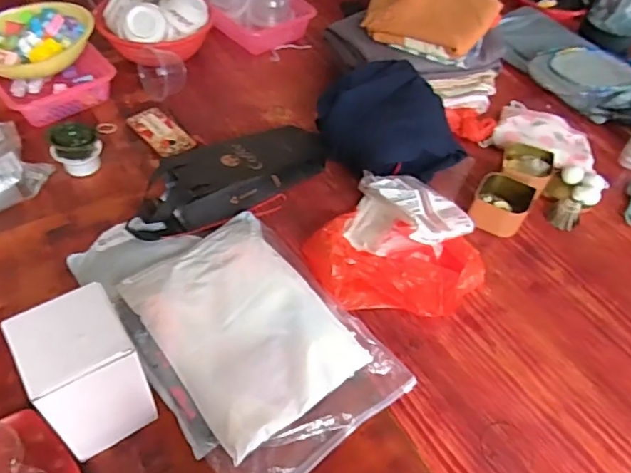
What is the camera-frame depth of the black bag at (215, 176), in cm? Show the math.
Edge pixels: (126, 224), (326, 157)
True size parallel to the image plane ~ 38.0 cm
Size in the image = sqrt((326 - 126)**2 + (224 - 157)**2) = 211 px
Focal length ~ 520 px
Depth = focal length * true size / size in the image = 520 * 38.0 / 211 = 93.6 cm
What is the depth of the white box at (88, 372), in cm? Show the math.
Edge pixels: (46, 301), (110, 447)
True size parallel to the image plane ~ 19.2 cm
Size in the image = sqrt((110 - 46)**2 + (447 - 301)**2) = 159 px
Depth = focal length * true size / size in the image = 520 * 19.2 / 159 = 62.8 cm
